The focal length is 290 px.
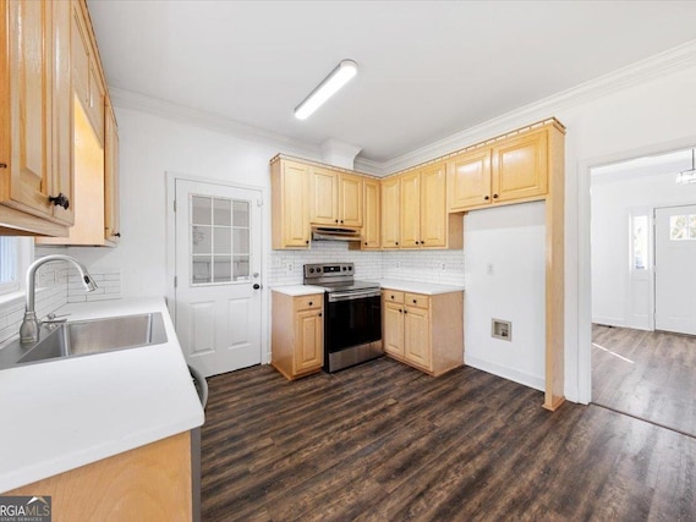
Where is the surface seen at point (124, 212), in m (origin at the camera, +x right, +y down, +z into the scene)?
(-2.03, -0.45, 2.80)

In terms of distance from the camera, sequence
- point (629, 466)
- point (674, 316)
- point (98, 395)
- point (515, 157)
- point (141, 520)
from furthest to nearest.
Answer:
point (674, 316) > point (515, 157) > point (629, 466) > point (98, 395) > point (141, 520)

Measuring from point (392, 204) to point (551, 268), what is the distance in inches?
82.1

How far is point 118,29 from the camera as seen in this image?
2.03 metres

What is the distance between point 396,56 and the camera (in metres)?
2.16

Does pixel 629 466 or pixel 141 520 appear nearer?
pixel 141 520

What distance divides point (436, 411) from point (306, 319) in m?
1.52

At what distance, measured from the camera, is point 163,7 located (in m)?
1.84

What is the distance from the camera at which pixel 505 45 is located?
201 centimetres

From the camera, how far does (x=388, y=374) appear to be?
3.14 meters

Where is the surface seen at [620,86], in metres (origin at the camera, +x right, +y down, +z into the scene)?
(2.21, -1.41, 2.23)

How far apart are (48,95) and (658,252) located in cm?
695

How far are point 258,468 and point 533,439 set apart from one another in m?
1.89

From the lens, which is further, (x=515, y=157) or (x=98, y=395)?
(x=515, y=157)

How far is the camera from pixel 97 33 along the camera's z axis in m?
2.06

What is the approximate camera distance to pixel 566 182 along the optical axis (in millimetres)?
2509

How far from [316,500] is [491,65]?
10.4 feet

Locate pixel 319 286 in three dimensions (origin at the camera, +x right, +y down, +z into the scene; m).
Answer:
(-0.33, 0.31, 3.61)

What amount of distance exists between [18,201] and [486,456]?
8.14 feet

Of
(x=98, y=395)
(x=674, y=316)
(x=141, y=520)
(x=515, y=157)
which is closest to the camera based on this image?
(x=141, y=520)

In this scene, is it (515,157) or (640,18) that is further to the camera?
(515,157)

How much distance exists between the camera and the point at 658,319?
444 cm

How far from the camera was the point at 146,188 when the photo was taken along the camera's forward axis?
9.51 feet
